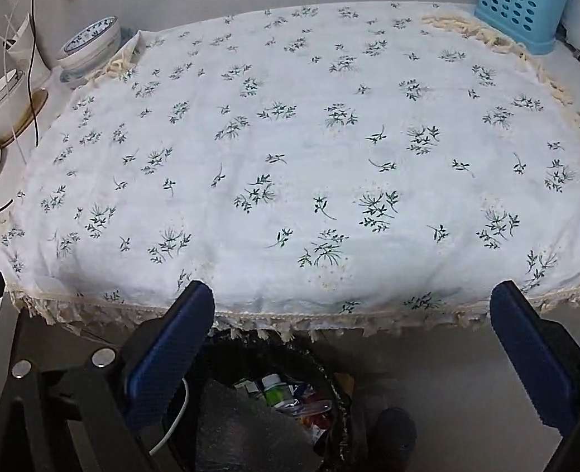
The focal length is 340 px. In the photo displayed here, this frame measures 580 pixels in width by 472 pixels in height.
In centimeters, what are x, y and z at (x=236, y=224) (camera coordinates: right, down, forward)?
(-5.1, -1.0, 32.5)

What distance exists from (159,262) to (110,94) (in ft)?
1.254

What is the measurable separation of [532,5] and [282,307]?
0.534m

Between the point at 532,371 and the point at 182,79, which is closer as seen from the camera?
the point at 532,371

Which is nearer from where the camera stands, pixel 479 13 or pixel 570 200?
pixel 570 200

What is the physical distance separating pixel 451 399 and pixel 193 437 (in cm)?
76.3

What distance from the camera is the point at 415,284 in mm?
261

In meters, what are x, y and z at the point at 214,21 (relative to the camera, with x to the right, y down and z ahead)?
(-0.170, -0.413, 0.578)

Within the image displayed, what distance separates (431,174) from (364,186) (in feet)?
0.222

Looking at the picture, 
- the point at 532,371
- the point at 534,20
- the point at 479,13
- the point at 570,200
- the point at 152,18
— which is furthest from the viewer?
the point at 152,18

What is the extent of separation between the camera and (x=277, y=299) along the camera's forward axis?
0.287 metres

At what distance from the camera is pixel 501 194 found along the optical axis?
281 millimetres

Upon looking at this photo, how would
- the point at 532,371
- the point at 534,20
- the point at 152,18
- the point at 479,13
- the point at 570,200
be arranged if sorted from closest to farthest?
1. the point at 532,371
2. the point at 570,200
3. the point at 534,20
4. the point at 479,13
5. the point at 152,18

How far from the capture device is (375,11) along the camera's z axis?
0.496 m

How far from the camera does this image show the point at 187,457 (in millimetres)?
430

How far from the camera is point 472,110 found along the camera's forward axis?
1.115ft

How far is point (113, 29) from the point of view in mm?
520

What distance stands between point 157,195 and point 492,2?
58.1cm

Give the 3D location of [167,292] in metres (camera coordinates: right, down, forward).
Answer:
(-0.117, 0.055, 0.308)

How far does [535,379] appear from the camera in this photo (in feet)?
0.217

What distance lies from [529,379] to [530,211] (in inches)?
10.29

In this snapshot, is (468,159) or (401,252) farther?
(468,159)

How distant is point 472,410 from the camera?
2.757ft
